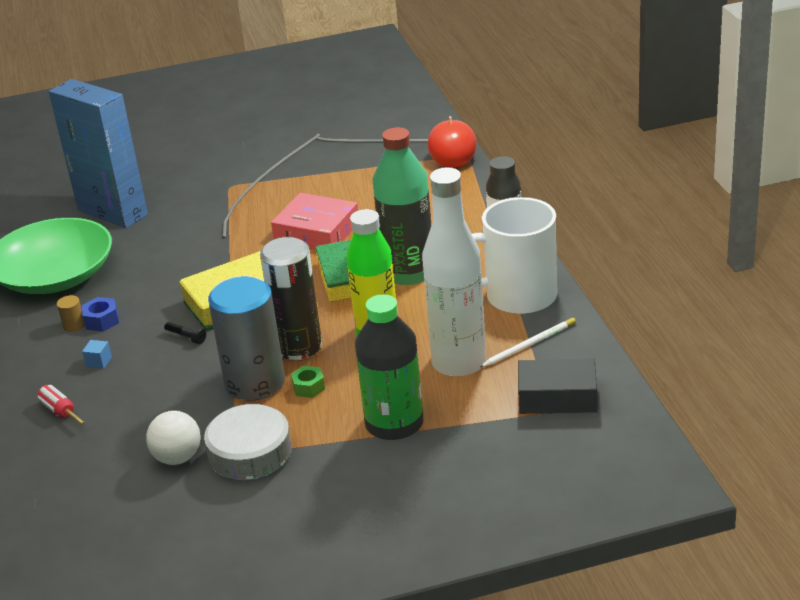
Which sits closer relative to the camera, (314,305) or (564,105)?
(314,305)

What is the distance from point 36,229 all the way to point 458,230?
0.633 meters

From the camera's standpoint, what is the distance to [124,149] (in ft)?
5.861

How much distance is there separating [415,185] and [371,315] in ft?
0.890

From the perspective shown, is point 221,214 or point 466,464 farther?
point 221,214

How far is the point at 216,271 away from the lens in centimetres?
166.6

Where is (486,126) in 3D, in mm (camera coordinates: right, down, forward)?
(234, -470, 3820)

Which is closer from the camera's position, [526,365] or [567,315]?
[526,365]

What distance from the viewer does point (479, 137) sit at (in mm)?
3772

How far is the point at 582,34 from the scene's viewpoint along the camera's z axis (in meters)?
4.252

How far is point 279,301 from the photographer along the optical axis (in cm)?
151.5

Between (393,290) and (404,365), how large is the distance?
182 millimetres

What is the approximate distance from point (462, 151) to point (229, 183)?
319 mm

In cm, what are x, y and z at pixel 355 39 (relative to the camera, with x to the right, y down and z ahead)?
(-7.1, -41.7, 226.0)

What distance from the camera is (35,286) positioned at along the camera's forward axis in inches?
65.76

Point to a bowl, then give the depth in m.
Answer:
[52,255], 1.784 m

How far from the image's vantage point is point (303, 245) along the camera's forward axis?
4.948ft

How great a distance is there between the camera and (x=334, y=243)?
5.609 ft
